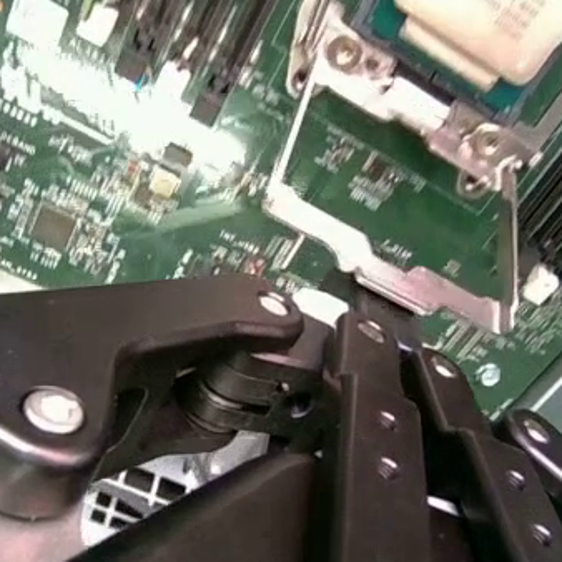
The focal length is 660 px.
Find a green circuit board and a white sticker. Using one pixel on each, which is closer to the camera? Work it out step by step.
Green circuit board: pixel (90, 207), depth ≈ 19.3 cm
White sticker: pixel (35, 20), depth ≈ 16.6 cm
Comparison: 16.6 < 19.3
Closer: white sticker
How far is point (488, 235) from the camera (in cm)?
19.8
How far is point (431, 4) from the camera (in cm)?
15.7
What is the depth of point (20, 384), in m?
0.073
